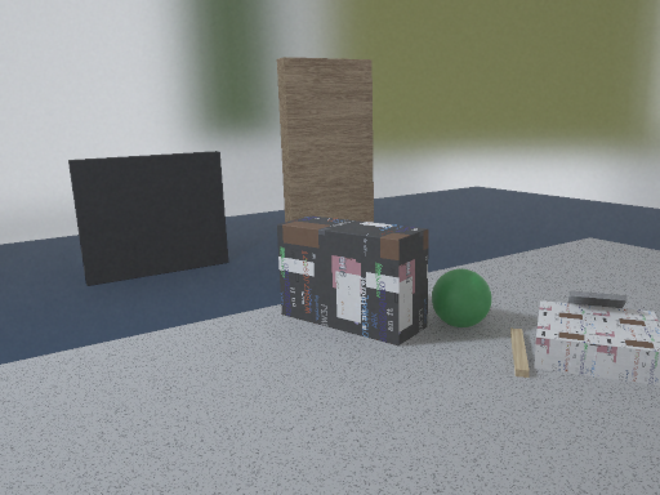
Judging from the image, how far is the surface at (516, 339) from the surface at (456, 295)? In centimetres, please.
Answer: 7.5cm
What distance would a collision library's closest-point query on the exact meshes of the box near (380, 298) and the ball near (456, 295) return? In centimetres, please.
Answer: 0.6cm
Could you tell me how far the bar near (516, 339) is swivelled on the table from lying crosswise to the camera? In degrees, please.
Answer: 74°
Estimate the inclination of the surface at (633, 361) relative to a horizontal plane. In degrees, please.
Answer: 90°
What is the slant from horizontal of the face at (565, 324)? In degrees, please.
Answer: 0°
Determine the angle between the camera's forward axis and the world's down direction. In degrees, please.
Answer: 76°
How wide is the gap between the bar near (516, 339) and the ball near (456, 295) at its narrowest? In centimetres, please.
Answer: 2.9cm
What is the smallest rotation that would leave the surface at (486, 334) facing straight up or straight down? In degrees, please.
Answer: 0°
